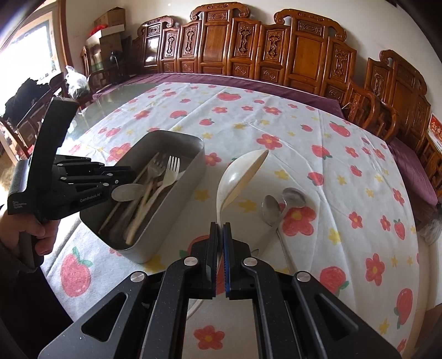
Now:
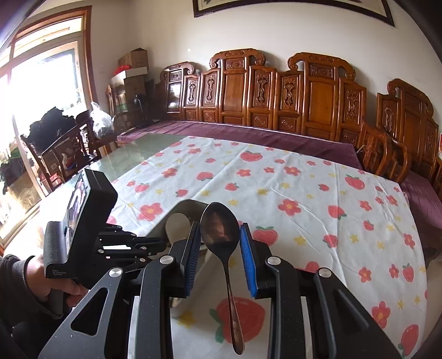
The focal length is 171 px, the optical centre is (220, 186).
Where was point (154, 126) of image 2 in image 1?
[130, 80]
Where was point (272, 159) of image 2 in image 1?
[251, 99]
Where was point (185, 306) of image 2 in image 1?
[150, 246]
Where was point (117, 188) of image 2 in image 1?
[89, 137]
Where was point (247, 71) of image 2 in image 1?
[229, 23]
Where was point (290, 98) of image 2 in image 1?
[273, 50]
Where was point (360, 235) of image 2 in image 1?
[348, 178]
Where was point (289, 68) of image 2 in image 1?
[274, 22]
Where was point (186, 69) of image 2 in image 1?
[165, 23]
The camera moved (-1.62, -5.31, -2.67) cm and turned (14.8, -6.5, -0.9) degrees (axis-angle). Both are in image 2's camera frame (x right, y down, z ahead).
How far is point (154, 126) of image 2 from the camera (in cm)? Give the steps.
Match in image 1: (130, 80)
Lens distortion: too large to triangulate
Depth by eye ≈ 157.0 cm
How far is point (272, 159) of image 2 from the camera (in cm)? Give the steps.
Match in image 1: (251, 99)
Lens distortion: too large to triangulate
Depth by eye ≈ 56.9 cm
